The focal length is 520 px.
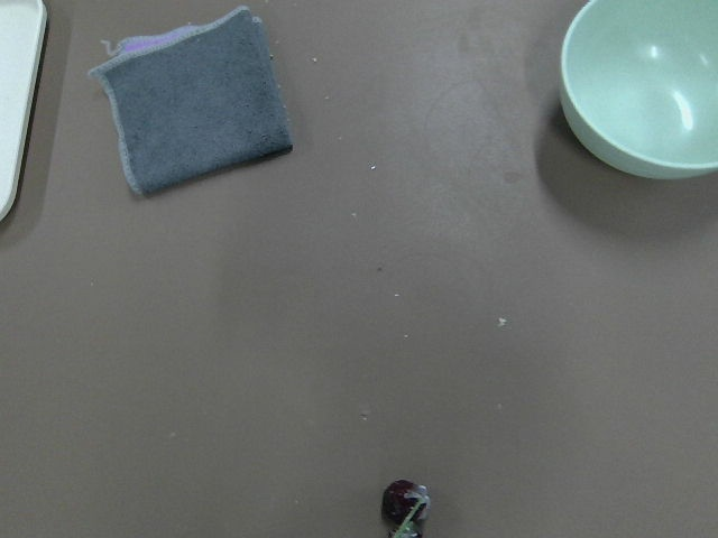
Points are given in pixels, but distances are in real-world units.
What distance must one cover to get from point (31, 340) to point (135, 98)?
191 mm

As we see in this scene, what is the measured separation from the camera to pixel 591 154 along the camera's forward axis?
35.5 centimetres

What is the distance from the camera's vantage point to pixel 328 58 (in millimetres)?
396

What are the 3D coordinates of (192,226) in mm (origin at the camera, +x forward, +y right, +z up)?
(370, -120, 29)

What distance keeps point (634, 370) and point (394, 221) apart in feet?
0.580

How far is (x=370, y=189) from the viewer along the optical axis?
36.4cm

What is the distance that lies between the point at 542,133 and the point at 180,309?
0.913 ft

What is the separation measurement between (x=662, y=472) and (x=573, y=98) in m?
0.225

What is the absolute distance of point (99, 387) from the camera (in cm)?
34.6

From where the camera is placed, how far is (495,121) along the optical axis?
1.206 ft

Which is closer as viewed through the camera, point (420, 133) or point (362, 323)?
point (362, 323)

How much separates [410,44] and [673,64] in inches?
7.16

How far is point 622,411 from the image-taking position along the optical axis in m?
0.311

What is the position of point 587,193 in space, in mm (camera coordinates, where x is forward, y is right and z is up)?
(348, 152, 50)

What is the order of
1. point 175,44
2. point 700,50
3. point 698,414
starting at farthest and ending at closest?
point 175,44
point 700,50
point 698,414

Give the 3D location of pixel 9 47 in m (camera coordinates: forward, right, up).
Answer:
(0.425, -0.289, 0.182)

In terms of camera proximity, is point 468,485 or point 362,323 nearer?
point 468,485

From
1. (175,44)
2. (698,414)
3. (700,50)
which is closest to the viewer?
(698,414)

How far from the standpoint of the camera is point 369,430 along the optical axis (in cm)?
32.2

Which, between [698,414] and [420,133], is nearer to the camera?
[698,414]

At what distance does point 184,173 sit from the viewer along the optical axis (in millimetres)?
371

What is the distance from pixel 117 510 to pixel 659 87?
450mm

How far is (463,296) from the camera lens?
0.338m
